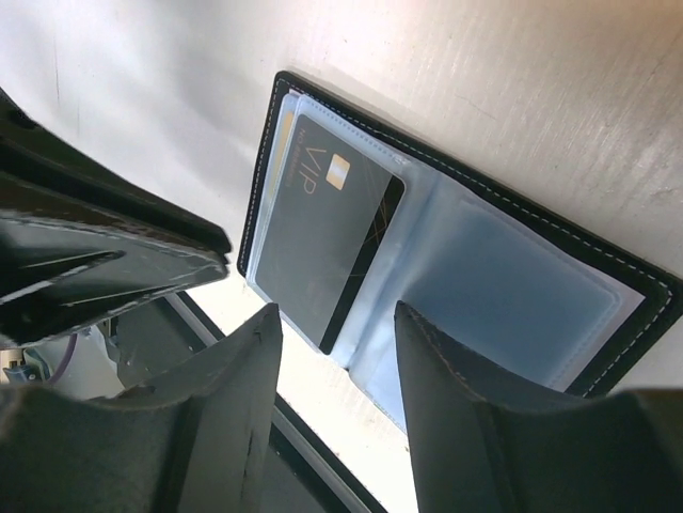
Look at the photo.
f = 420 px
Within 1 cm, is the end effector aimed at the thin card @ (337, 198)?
no
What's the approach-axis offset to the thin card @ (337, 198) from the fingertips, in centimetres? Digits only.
3.6
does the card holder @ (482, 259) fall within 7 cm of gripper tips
yes
